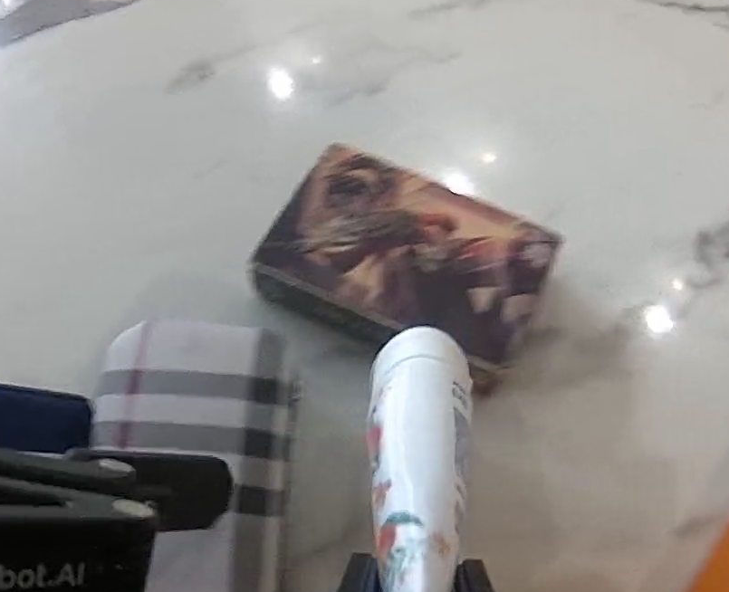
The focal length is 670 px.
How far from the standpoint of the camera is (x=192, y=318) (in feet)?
0.740

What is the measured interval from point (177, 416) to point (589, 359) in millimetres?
135

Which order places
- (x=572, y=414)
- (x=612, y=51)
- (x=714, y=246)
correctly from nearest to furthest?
(x=572, y=414) < (x=714, y=246) < (x=612, y=51)

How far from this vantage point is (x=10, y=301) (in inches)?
8.99

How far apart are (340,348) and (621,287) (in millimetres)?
106

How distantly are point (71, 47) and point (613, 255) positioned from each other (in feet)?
0.880

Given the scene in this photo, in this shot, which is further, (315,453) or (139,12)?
(139,12)

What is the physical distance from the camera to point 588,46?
31.0 cm

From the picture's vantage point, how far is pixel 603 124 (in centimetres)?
28.2

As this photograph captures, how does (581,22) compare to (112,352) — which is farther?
(581,22)

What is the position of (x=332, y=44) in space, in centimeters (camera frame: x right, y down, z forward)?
(-1.6, -11.6, 29.9)

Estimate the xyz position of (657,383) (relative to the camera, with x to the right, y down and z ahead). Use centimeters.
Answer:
(10.2, 2.8, 22.0)

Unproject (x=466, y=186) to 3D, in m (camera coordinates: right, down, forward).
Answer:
(0.039, -0.043, 0.258)

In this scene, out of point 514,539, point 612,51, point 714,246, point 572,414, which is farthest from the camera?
point 612,51

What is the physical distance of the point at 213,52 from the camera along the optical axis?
295mm

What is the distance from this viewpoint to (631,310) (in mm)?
234

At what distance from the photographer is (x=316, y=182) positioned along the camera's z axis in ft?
0.741

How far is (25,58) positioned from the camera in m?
0.298

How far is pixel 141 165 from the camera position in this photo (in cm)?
26.0

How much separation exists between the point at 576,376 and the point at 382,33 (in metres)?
0.184

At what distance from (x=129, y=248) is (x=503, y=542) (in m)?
0.165

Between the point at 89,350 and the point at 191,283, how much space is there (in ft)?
0.139

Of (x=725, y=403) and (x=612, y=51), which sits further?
(x=612, y=51)
